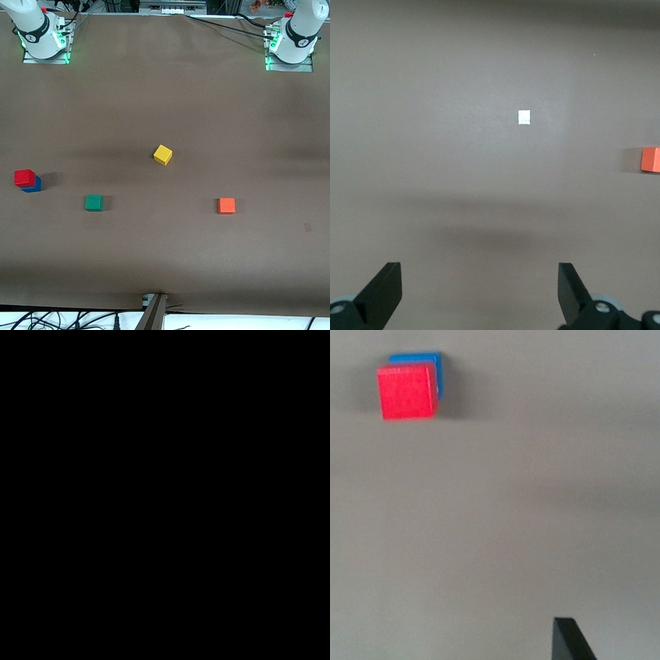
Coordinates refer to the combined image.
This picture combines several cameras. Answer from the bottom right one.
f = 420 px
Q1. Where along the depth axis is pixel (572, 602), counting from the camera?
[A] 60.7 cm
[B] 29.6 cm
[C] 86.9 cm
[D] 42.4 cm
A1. [A] 60.7 cm

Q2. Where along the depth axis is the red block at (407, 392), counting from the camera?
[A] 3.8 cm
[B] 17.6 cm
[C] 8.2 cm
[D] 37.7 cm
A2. [D] 37.7 cm

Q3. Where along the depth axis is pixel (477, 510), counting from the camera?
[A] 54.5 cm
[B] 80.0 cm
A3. [A] 54.5 cm

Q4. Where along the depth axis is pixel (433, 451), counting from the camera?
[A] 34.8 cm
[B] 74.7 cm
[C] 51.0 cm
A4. [C] 51.0 cm

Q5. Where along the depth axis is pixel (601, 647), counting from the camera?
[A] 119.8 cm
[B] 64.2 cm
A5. [B] 64.2 cm

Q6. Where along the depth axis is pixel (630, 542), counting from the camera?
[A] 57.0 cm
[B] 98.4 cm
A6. [A] 57.0 cm

